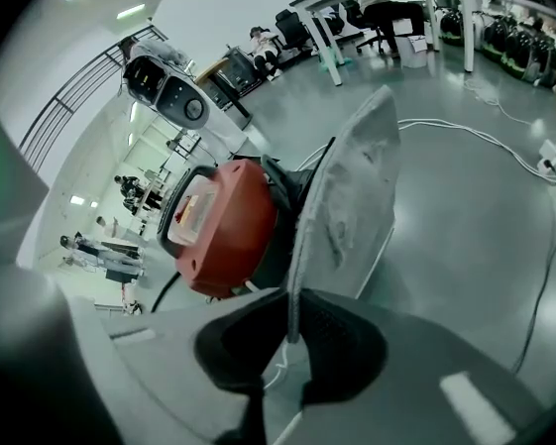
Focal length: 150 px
1. Given the spot at pixel (201, 267) and the spot at pixel (257, 182), return the one farther from the camera.
the spot at pixel (257, 182)
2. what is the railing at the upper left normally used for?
it's normally used to keep people from falling off an edge.
3. What is the distance between the camera and the spot at pixel (182, 190)? Use millimetres. A rough figure will do.
approximately 192 millimetres
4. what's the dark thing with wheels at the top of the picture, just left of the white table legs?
it looks like a black office chair.
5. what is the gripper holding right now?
it's pinching a thin, flat whitish-grey sheet that looks like a cloth or panel.
